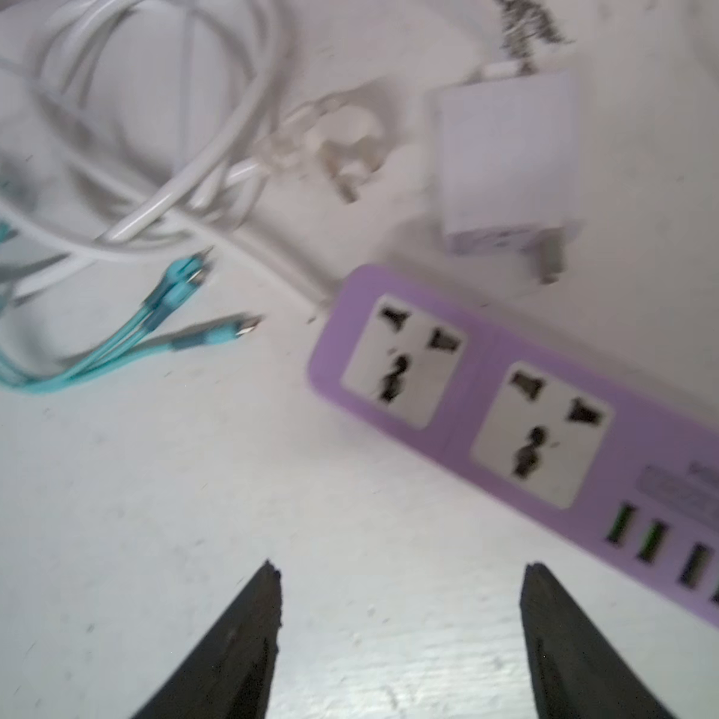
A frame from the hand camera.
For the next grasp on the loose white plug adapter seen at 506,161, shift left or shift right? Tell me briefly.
Looks like right.
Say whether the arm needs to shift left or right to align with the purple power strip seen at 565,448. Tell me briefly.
I'm going with right.
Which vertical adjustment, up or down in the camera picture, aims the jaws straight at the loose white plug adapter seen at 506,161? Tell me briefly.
Up, in its own frame.
